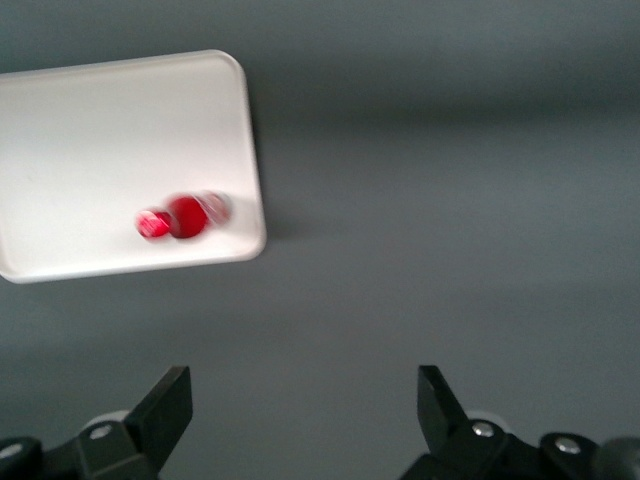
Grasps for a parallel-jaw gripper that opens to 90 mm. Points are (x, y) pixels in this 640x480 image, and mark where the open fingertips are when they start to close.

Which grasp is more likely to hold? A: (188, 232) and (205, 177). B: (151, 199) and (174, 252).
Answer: B

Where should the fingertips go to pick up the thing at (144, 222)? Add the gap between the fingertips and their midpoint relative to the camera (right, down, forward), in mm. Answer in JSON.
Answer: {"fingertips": [[162, 245], [175, 189]], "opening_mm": 57, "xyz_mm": [-152, -22, 375]}

